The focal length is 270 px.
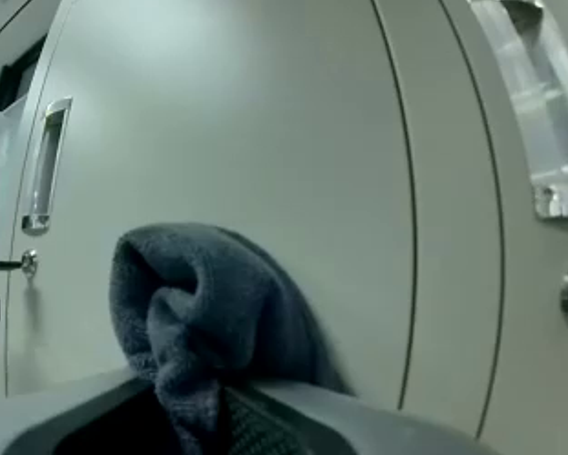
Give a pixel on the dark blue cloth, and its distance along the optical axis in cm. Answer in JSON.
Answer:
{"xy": [194, 302], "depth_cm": 8.8}

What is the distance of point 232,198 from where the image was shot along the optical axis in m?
0.12

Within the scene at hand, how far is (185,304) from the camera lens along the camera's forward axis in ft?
0.29

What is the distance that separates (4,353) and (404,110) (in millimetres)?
322

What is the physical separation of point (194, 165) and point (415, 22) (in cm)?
12.0

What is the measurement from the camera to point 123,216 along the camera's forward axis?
0.420 feet

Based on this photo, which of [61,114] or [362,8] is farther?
[61,114]

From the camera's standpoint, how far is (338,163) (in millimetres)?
109

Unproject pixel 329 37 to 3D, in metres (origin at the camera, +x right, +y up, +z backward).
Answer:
(0.026, 0.085, -0.117)

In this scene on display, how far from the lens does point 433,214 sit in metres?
0.10

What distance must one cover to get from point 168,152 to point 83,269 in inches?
3.43

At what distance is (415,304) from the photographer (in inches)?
3.80

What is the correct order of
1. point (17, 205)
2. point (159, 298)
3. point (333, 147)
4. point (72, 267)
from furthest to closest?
1. point (17, 205)
2. point (72, 267)
3. point (333, 147)
4. point (159, 298)

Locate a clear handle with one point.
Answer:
[536,123]

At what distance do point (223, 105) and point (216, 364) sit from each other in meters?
0.11

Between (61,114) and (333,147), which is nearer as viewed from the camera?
(333,147)

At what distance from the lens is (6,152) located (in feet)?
2.77

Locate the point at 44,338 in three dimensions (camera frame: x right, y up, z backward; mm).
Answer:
(-157, -80, -134)

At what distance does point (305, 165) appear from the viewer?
0.366 feet
